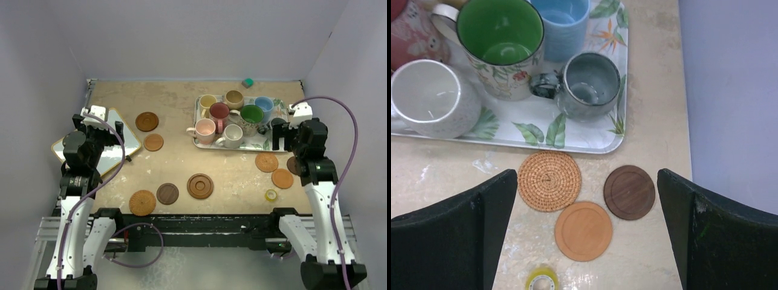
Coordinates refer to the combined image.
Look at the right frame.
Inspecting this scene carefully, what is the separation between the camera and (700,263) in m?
0.093

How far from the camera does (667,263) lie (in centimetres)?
39.1

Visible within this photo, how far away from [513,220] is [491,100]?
192mm

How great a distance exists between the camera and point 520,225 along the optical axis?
357 mm

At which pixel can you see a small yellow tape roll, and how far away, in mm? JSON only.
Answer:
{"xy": [541, 280], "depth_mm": 347}

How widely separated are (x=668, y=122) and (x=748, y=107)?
5.01 inches

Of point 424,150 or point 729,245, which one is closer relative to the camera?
point 729,245

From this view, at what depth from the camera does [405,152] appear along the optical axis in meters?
0.343

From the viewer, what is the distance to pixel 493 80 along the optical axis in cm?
31.0

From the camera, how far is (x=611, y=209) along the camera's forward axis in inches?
15.06

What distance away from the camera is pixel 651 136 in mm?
427

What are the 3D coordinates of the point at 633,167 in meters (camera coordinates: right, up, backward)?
(0.076, -0.032, -0.404)

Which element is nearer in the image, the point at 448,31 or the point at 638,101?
the point at 448,31

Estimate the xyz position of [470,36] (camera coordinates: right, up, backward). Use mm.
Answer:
(-152, 144, -302)

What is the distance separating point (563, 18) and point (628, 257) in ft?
1.329

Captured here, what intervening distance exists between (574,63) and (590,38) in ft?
0.428

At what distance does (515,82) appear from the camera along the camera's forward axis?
320 mm
